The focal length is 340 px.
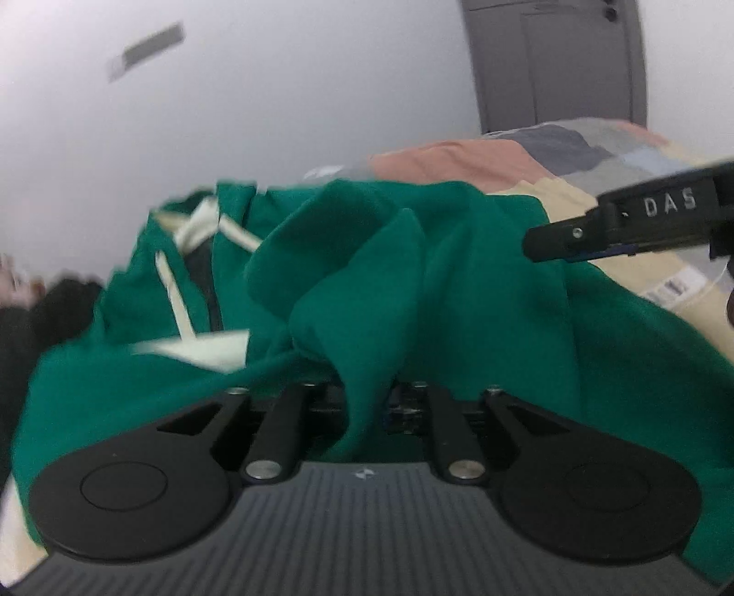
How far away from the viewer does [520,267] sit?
0.220m

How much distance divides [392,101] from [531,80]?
63.3 centimetres

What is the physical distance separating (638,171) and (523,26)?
3.694ft

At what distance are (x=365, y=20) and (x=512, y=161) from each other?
123.5cm

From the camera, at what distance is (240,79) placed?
1.075 metres

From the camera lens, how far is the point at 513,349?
0.631ft

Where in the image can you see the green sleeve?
(367, 294)

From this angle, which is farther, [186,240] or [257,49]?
[257,49]

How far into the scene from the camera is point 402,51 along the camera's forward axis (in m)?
1.250

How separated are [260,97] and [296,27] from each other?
0.336 metres

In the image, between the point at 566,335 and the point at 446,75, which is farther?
the point at 446,75

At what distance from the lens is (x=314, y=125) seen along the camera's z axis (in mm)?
1297

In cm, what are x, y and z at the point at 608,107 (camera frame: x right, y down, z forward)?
(86.5, -67.3, 88.9)

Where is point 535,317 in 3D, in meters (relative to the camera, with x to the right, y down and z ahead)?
(0.105, 0.017, 0.202)

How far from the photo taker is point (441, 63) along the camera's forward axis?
1.343 metres

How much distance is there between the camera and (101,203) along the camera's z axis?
1.054 metres

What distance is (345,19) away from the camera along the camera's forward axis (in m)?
1.089

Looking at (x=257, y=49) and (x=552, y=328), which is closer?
(x=552, y=328)
